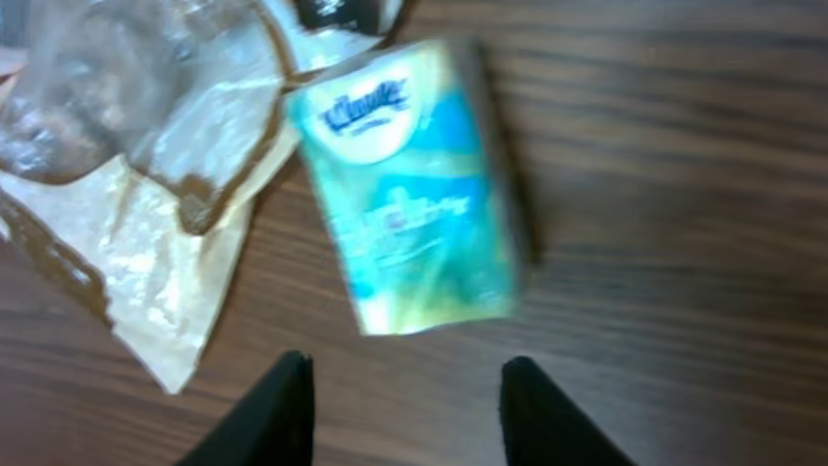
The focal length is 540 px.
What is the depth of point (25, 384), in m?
0.305
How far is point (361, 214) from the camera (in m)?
0.146
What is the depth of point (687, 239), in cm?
14.1
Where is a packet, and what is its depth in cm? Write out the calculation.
Location: (390, 121)
Edge pixels: (373, 54), (444, 323)
Size in pixels = √((444 - 373)² + (323 - 54)²) = 278 px
Real size ≈ 7.5 cm
Depth = focal length × real size / size in pixels = 540 × 7.5 / 278 = 14.6 cm
